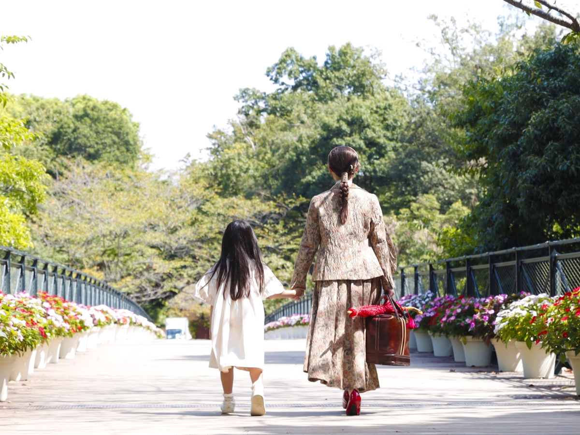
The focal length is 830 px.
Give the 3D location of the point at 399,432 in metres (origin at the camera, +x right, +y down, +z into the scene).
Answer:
(0.60, 1.18, 4.54)

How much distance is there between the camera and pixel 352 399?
5357 millimetres

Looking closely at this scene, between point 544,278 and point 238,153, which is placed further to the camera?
point 238,153

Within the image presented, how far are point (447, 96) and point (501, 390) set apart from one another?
1103 inches

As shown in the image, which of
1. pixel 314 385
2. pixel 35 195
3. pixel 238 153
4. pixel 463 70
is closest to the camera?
pixel 314 385

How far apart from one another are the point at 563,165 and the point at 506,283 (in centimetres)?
404

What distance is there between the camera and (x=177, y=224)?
112ft

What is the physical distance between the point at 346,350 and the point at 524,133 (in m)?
10.4

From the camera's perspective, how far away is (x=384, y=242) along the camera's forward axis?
18.0 ft

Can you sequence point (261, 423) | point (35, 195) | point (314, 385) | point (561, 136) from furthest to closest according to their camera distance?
point (35, 195)
point (561, 136)
point (314, 385)
point (261, 423)

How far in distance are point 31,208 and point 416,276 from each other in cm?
872

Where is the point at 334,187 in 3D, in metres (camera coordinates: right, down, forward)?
(0.29, -0.20, 5.52)

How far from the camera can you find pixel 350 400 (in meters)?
5.37

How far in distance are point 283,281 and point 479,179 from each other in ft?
61.7

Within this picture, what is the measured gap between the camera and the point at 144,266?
1271 inches

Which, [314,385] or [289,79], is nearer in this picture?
[314,385]

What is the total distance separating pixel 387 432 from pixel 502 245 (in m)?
11.6

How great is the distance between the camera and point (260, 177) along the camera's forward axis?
39.9m

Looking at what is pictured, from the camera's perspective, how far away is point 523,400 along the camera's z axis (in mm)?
6380

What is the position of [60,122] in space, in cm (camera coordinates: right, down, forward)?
(-1246, -519, 4494)

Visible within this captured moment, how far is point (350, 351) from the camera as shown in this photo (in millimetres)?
5310

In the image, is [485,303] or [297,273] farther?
[485,303]

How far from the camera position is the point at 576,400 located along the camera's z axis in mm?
6319
